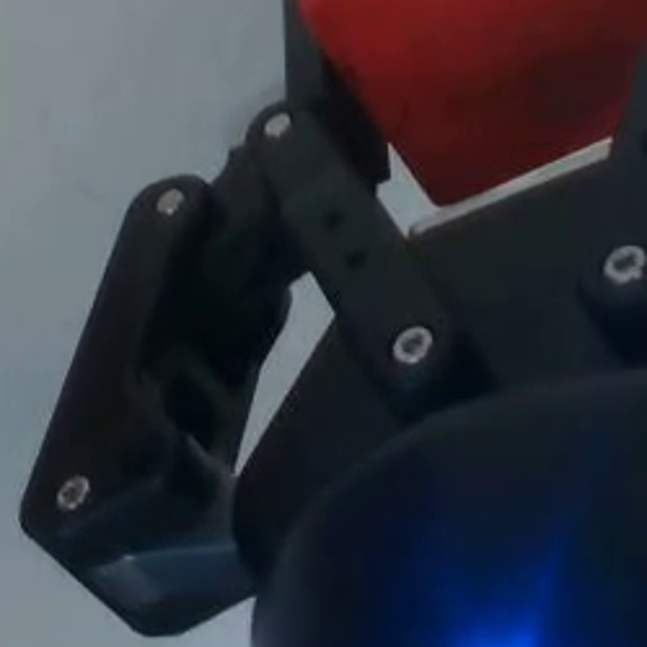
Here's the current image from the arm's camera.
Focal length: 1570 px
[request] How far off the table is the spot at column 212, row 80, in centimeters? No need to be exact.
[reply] Its height is 0 centimeters.
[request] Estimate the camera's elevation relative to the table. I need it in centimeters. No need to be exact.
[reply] The camera is at 35 centimeters.
